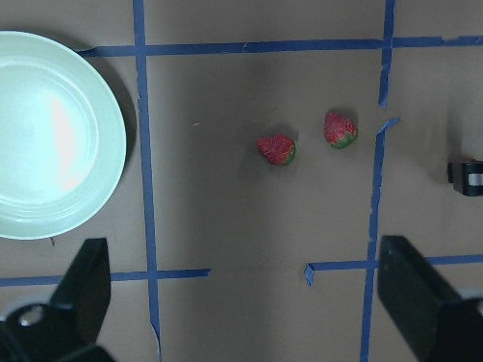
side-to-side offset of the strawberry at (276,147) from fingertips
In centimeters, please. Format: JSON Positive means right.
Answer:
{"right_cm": 4.5}
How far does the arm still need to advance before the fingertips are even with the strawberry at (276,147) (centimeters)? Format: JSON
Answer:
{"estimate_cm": 27.1}
